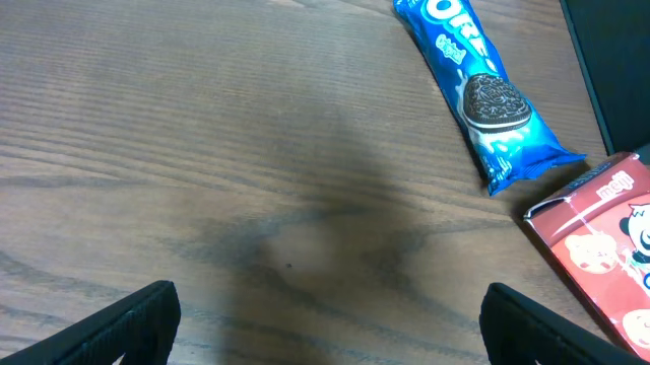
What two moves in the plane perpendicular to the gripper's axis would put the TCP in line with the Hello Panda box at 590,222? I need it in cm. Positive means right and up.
14.2, -2.4
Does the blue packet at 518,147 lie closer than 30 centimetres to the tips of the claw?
Yep.
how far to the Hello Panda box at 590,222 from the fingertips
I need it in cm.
16.4
